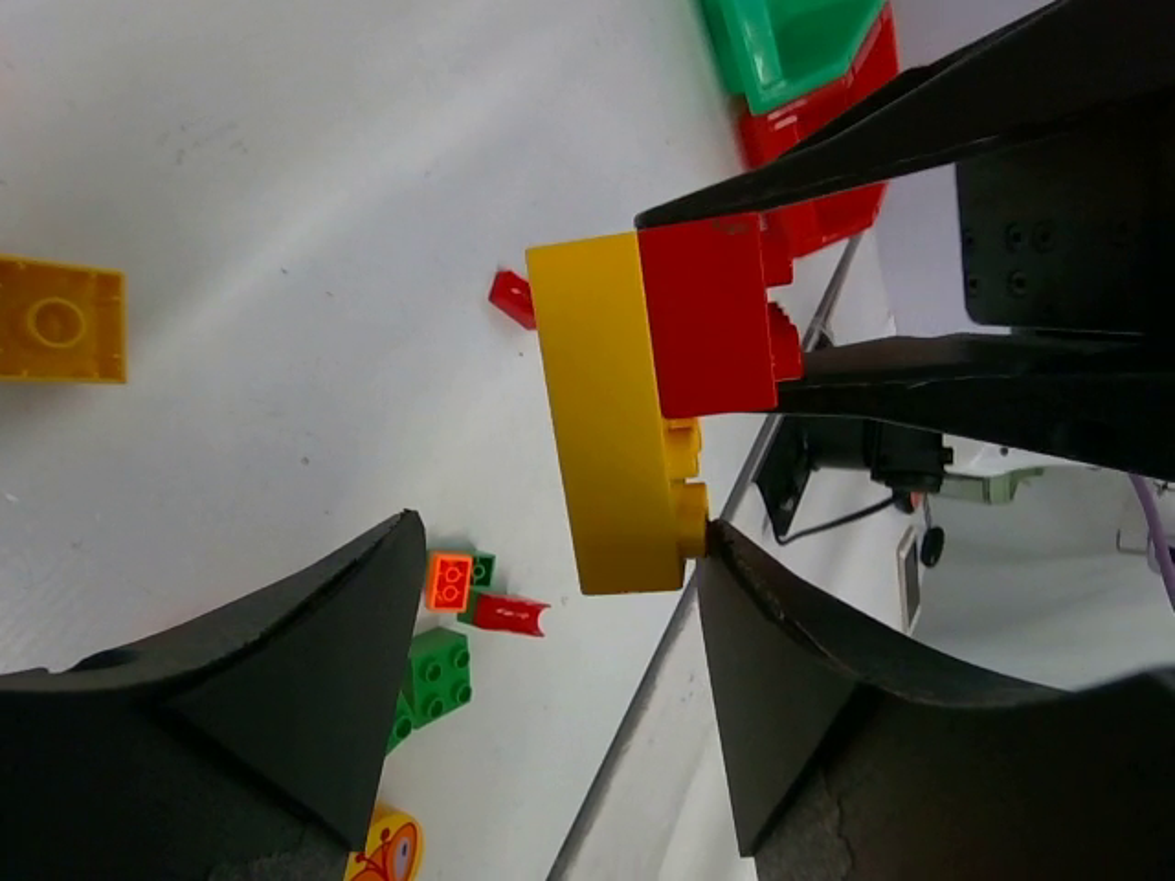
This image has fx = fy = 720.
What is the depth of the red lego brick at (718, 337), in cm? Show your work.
True size ~ 3.1 cm
Edge pixels: (702, 221), (729, 412)
Size in the image = sqrt((729 - 702)**2 + (412 - 221)**2) = 193 px
Depth = focal length * true size / size in the image = 720 * 3.1 / 193 = 11.6 cm
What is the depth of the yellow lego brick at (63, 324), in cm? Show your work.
True size ~ 3.1 cm
Edge pixels: (63, 265), (63, 380)
Size in the image = 380 - 265 = 115 px
Depth = focal length * true size / size in the image = 720 * 3.1 / 115 = 19.4 cm
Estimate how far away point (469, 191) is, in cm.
33.0
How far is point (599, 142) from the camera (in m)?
0.406
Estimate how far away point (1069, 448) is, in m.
0.118
